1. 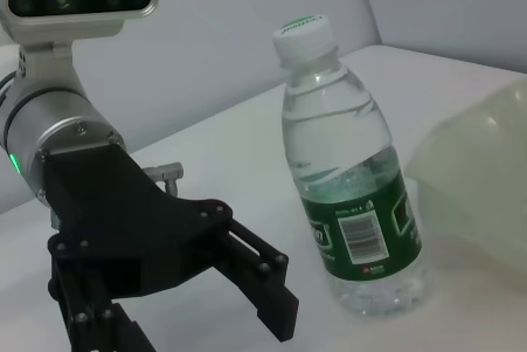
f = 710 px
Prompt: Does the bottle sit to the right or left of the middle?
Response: Right

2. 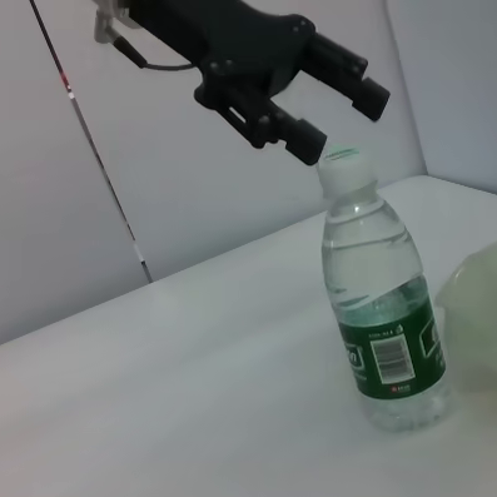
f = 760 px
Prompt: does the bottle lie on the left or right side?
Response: Right

